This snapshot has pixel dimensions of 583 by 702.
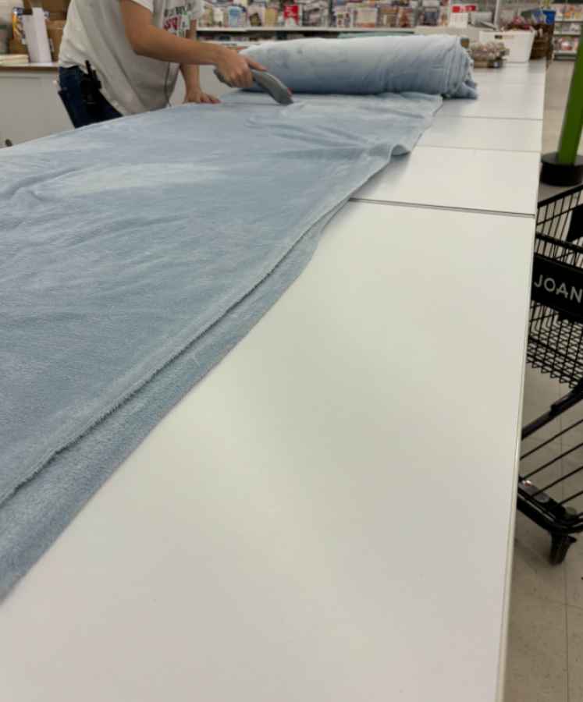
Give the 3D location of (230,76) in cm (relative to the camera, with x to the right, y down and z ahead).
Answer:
(-20, -91, 183)

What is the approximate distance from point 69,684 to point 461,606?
21cm

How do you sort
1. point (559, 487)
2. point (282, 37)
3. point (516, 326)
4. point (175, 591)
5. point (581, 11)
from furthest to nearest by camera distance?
point (581, 11) → point (282, 37) → point (559, 487) → point (516, 326) → point (175, 591)

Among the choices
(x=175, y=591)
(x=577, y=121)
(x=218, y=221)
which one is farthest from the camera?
(x=577, y=121)

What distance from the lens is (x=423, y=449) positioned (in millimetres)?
418

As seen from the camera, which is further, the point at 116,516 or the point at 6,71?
the point at 6,71

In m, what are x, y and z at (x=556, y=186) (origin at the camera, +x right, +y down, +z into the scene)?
(1.57, -0.98, 3.26)

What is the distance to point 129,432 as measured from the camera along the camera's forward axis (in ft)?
1.40

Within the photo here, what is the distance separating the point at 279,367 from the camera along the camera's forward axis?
0.52m

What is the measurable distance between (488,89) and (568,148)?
4.29 feet

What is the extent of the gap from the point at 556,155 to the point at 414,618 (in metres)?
3.59

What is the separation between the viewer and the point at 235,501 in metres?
0.38

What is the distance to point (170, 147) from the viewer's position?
1.28 m

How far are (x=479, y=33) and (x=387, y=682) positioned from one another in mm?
3550

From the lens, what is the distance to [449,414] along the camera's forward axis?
0.45m

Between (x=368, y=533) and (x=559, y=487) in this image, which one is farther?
(x=559, y=487)

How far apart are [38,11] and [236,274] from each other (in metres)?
3.47

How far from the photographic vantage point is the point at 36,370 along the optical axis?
49 cm

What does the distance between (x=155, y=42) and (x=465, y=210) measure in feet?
4.10

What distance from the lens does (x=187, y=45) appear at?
1.68 metres

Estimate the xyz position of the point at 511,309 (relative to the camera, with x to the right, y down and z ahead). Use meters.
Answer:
(0.24, -0.05, 0.60)

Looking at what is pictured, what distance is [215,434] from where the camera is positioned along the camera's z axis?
0.44 meters
